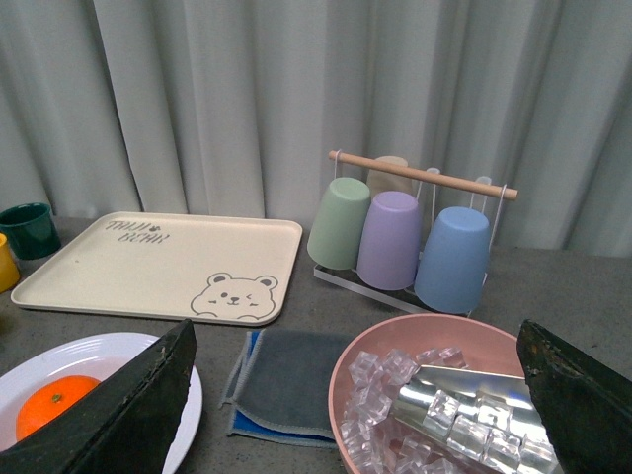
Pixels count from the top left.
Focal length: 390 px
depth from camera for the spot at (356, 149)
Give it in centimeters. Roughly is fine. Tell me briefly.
Roughly 65 centimeters.

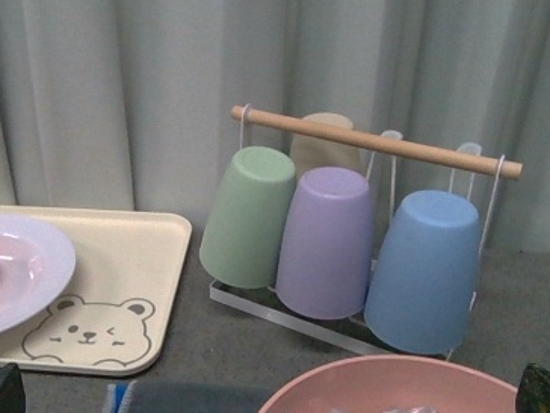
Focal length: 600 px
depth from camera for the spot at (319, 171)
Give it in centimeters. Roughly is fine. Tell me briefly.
Roughly 48 centimeters.

